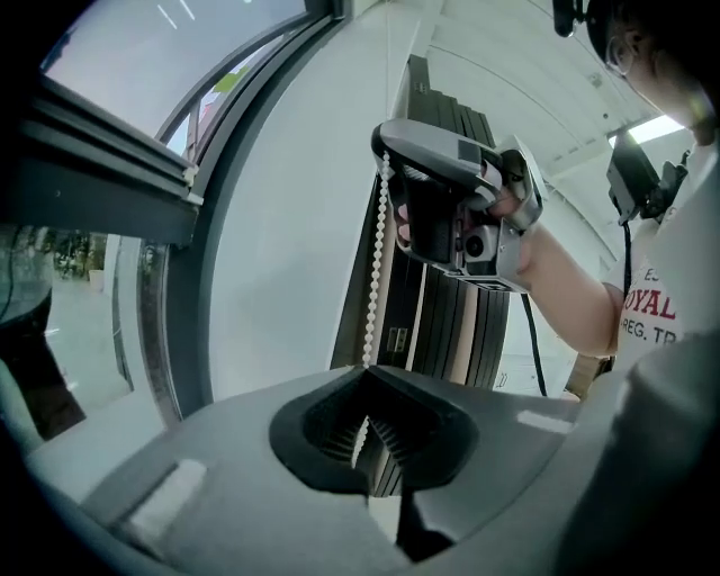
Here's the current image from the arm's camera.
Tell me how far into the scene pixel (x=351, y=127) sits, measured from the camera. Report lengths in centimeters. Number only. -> 24.8
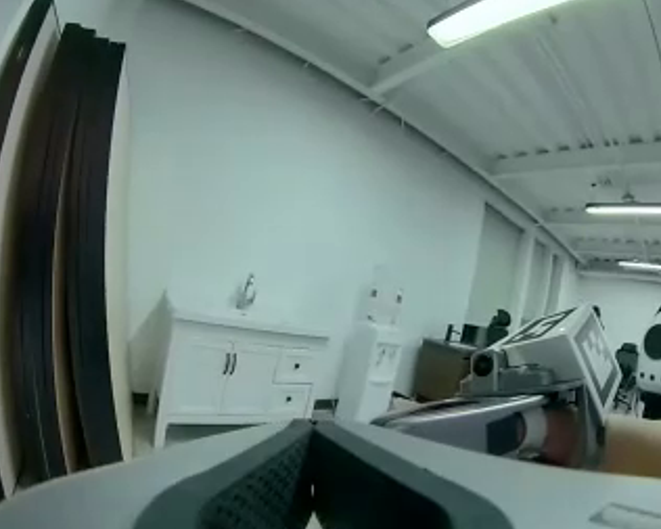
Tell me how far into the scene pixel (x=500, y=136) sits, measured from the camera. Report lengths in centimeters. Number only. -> 293.8
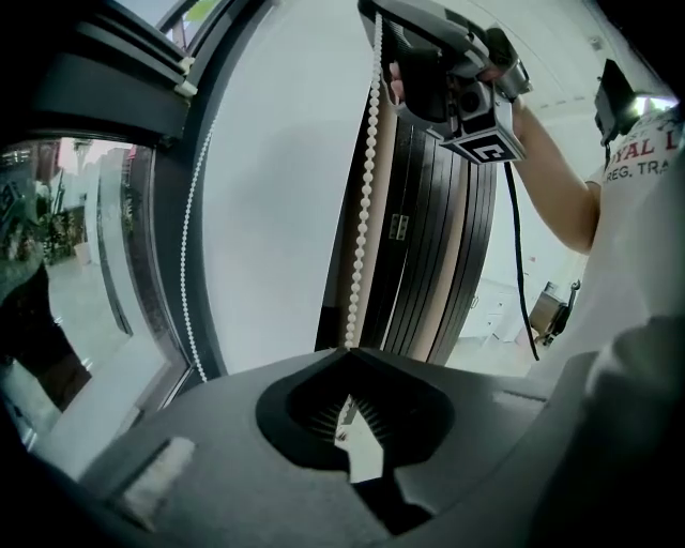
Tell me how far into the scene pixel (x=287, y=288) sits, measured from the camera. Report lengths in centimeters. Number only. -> 29.3
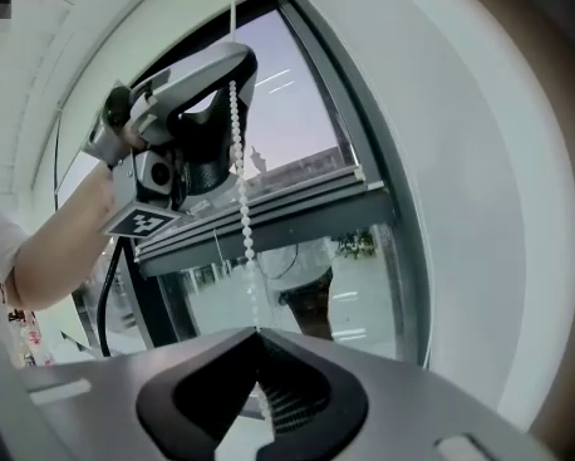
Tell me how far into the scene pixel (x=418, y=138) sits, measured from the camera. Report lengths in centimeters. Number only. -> 31.8
